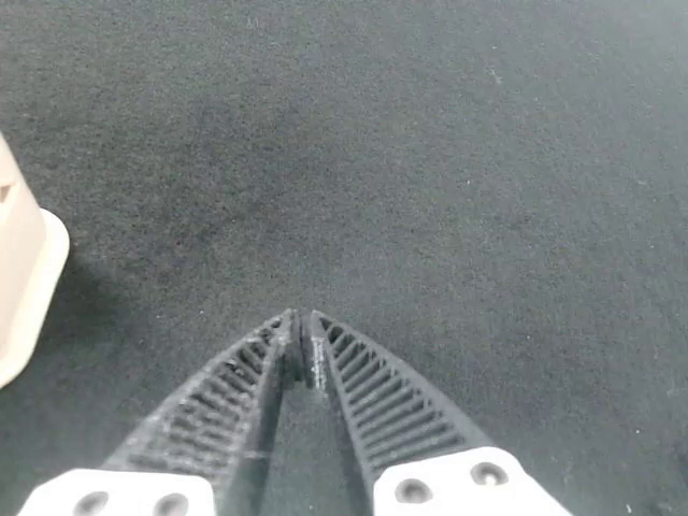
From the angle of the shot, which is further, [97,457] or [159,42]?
[159,42]

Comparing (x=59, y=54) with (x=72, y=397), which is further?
(x=59, y=54)

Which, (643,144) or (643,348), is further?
(643,144)

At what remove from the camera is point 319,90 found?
0.229m

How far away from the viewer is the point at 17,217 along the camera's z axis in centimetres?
13.9

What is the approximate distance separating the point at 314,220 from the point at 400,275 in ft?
0.135

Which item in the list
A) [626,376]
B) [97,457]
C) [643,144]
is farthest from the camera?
[643,144]

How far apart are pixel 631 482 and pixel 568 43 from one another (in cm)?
23.7

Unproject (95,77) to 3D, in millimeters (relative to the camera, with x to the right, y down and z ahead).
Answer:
(-101, -72, 204)

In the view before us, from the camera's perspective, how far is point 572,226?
0.227 metres

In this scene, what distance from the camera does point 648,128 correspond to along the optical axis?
0.271m

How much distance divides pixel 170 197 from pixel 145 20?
3.75 inches

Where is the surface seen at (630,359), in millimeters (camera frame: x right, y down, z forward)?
(120, 45, 201)

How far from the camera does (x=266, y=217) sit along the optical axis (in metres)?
0.193

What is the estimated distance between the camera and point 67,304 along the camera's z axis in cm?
16.2

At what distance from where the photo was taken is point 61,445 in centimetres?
14.4

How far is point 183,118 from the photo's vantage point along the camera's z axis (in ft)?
0.673

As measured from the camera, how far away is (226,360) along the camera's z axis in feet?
0.370

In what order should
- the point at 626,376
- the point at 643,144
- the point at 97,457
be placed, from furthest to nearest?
the point at 643,144
the point at 626,376
the point at 97,457

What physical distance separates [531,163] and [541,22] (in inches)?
4.44

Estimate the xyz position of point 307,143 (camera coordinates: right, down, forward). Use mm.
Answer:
(-13, -47, 214)

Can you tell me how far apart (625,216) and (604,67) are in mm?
106

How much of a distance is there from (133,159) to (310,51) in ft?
0.337
